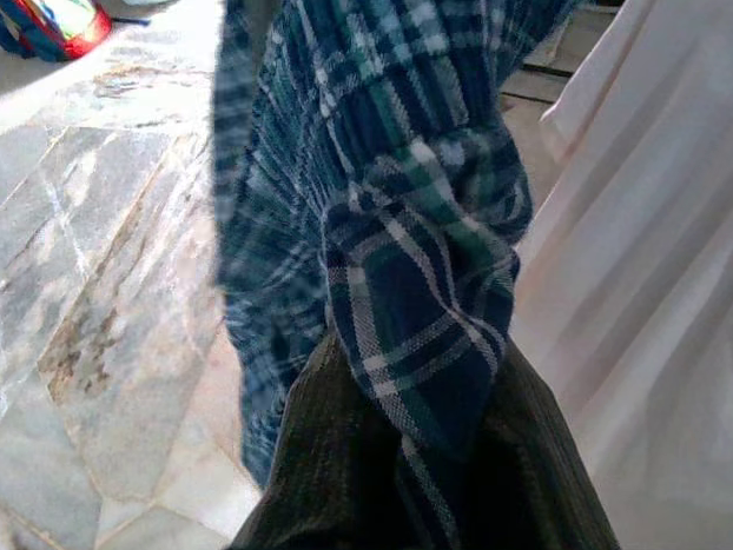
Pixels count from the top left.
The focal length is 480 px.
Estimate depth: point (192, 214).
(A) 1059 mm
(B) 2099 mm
A
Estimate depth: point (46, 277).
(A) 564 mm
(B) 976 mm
B
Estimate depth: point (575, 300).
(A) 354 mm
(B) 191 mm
A
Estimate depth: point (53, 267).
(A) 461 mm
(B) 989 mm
B
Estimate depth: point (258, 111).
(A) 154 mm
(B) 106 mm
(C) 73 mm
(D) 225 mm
B
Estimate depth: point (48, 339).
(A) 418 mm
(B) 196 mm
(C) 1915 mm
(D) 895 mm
D
